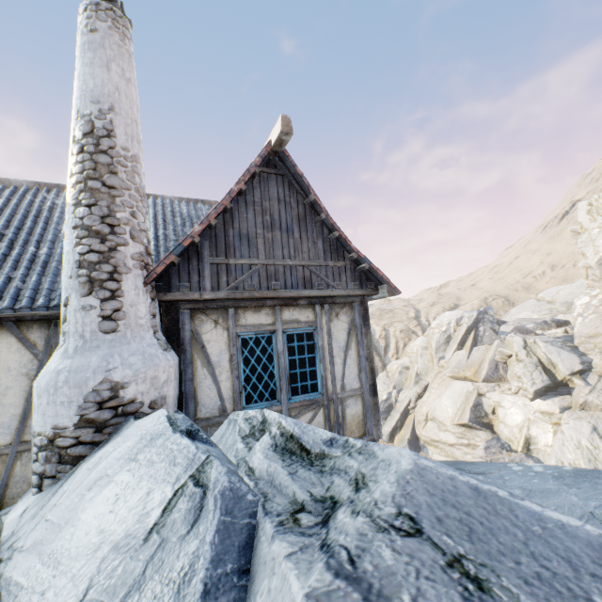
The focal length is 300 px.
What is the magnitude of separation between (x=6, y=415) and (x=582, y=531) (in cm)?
640

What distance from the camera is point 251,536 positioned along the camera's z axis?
1795mm

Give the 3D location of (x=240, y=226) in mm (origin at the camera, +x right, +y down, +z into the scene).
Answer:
(-1088, -1341, 5398)

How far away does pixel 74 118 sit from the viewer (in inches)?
172

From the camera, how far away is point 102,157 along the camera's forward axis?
4238 mm

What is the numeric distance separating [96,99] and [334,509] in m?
5.80

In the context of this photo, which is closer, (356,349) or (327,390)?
(327,390)

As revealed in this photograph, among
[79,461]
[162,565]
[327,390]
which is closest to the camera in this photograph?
[162,565]

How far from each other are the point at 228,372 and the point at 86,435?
209 centimetres

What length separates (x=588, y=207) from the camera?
27.4 meters

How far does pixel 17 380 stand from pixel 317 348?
4.76m

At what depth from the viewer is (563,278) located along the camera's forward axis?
4522 cm

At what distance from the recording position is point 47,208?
19.8ft

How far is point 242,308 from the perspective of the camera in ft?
17.7

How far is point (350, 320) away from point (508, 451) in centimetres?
2139

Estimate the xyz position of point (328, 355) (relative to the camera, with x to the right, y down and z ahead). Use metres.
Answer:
(0.55, 1.08, 6.00)

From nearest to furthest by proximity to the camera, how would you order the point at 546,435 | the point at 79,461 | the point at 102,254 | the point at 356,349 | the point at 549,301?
the point at 79,461 < the point at 102,254 < the point at 356,349 < the point at 546,435 < the point at 549,301

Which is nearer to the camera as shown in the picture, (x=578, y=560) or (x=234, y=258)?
(x=578, y=560)

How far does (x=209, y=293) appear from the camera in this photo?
4.96 metres

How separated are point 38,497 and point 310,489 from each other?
348 centimetres

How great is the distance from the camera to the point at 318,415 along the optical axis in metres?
5.74

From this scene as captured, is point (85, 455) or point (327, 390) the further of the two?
point (327, 390)

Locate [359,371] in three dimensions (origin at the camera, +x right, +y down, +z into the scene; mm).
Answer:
(1222, 1457, 6258)
